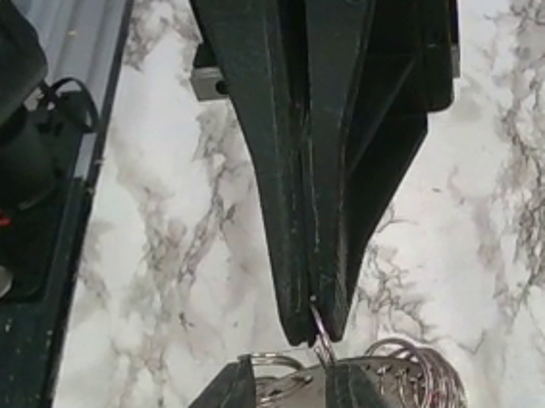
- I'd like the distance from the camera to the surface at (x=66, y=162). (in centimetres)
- 57.5 cm.
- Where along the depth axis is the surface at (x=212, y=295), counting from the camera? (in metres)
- 0.483 m.
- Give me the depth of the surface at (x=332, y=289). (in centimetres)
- 17.1 cm.
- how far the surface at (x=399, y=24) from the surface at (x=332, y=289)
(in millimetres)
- 71 mm.
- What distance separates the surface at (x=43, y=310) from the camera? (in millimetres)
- 495 mm.
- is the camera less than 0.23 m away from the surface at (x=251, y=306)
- No.
